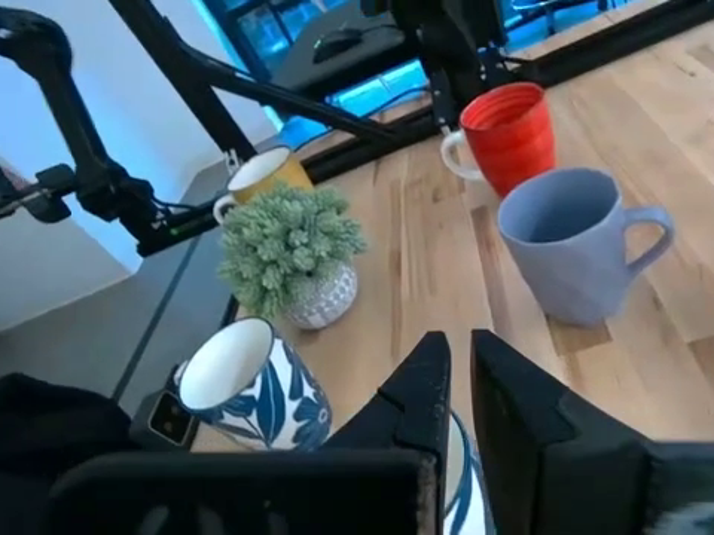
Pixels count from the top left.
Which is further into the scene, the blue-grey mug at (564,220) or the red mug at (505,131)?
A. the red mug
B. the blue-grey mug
A
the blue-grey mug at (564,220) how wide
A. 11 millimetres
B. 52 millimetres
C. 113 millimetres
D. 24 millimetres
C
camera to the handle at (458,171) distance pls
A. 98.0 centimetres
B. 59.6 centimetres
B
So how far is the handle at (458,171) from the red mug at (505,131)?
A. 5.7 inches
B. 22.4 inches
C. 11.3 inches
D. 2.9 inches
A
